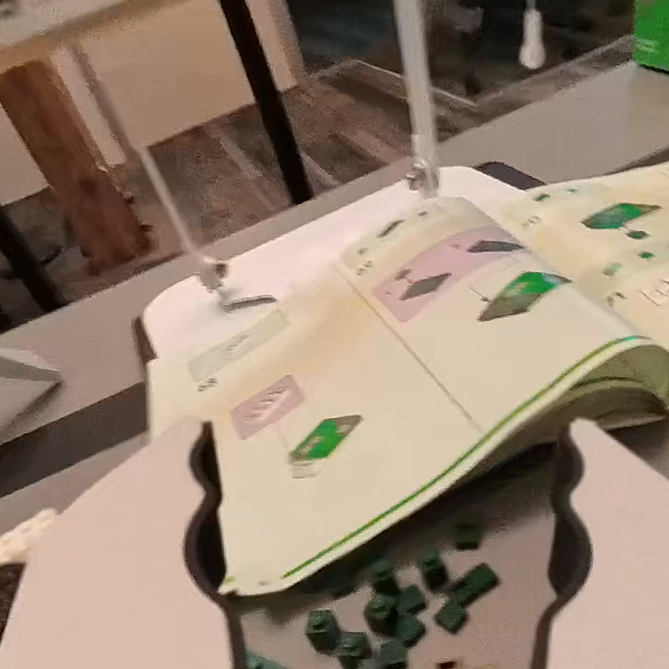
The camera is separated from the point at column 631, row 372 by 22.4 cm.
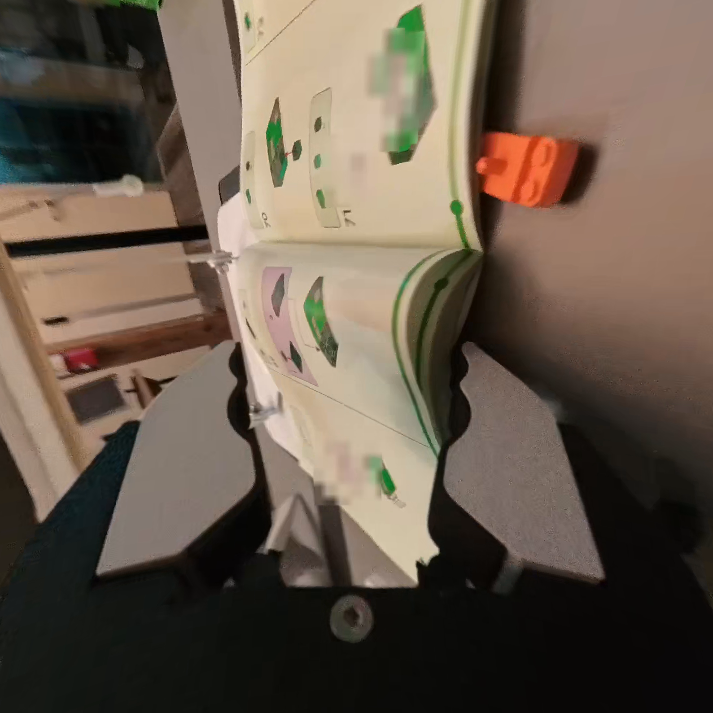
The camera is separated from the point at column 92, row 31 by 204.8 cm.
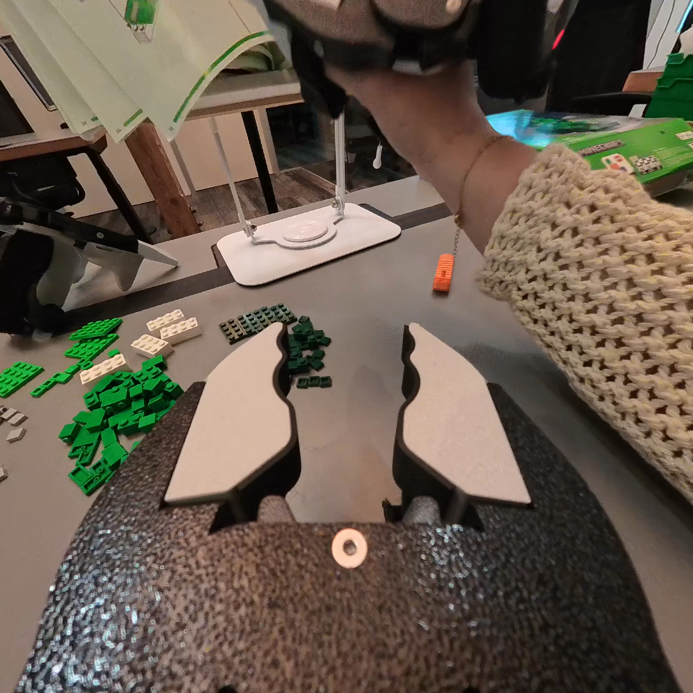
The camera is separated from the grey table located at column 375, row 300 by 28.7 cm.
